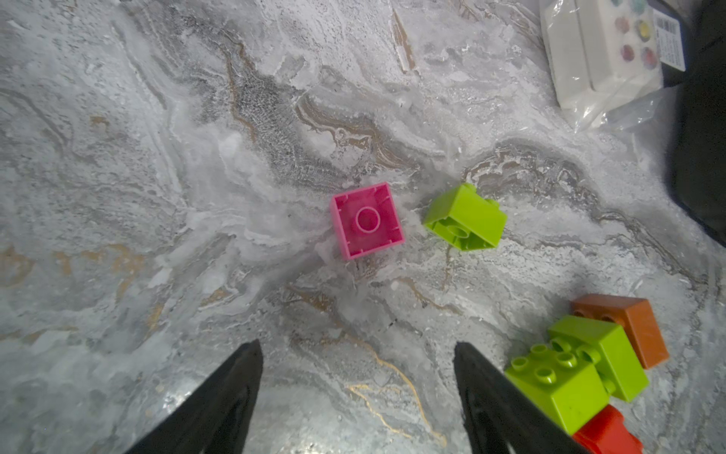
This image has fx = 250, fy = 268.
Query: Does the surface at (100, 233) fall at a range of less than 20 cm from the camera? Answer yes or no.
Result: yes
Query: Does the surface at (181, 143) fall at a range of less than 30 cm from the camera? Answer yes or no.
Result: yes
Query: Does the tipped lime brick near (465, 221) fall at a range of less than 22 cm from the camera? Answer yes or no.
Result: yes
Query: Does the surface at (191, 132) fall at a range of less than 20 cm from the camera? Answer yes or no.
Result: yes
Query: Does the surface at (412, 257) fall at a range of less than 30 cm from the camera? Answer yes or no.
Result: yes
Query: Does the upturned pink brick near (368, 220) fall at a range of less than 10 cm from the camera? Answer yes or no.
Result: no
